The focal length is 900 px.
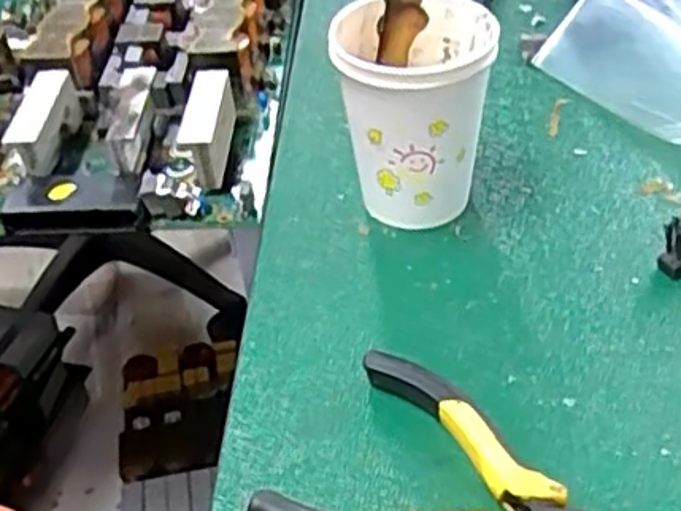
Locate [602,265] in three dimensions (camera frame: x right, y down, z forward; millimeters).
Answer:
(121, 5, 411)

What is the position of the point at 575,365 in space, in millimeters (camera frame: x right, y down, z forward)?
(97, 46, 365)

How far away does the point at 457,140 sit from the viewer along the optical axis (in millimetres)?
403

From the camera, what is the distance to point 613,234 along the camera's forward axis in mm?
424

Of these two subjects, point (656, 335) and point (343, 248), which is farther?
point (343, 248)

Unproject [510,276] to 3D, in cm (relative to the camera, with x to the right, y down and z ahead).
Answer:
(7.8, 1.0, 41.1)

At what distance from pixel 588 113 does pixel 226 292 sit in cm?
101.2

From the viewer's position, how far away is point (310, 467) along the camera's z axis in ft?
1.115

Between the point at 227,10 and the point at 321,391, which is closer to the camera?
the point at 321,391

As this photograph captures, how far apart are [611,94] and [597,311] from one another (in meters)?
0.175

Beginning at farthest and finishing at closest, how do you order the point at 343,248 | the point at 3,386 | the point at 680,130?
the point at 3,386, the point at 680,130, the point at 343,248

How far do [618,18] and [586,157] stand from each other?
0.115 m

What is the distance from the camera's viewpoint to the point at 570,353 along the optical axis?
1.216 feet

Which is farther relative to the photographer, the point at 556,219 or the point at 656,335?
the point at 556,219

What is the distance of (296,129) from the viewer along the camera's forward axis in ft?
1.700

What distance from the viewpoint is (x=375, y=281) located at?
412mm

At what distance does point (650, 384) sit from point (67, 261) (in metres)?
1.385

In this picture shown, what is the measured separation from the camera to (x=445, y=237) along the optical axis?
0.434m

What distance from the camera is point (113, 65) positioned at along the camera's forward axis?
54.5 cm

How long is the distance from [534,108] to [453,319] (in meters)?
0.175

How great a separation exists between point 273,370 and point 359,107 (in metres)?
0.121

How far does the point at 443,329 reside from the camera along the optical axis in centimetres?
38.9

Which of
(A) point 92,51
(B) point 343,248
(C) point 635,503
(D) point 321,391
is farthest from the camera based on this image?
(A) point 92,51
